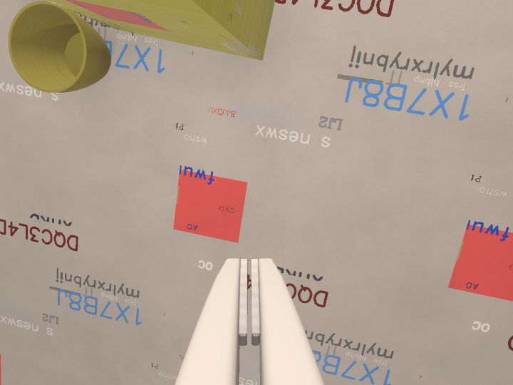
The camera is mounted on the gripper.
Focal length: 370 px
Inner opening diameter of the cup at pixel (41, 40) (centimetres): 5.8
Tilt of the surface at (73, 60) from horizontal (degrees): 0
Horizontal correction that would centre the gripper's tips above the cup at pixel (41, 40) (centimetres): 19.7
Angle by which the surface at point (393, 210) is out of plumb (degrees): 90
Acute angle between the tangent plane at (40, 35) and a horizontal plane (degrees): 78
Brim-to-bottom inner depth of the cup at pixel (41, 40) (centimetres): 4.6
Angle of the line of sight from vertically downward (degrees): 16
